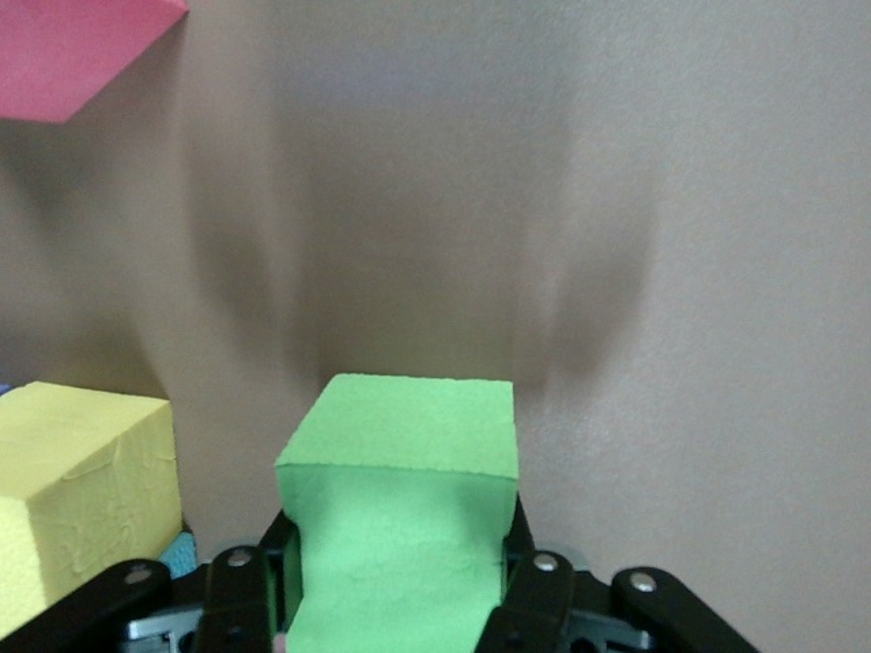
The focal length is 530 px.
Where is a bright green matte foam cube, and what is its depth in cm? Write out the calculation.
Pixel: (398, 470)
Edges: (287, 513), (512, 513)
Size in pixels = 512 - 287 = 225 px
Real size ≈ 5.6 cm
Distance = focal length × real size / size in pixels = 530 × 5.6 / 225 = 13.2 cm
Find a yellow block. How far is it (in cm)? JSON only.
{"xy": [89, 476], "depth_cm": 16.3}
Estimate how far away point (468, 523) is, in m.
0.128
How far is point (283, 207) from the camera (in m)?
0.170
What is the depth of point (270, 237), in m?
0.173
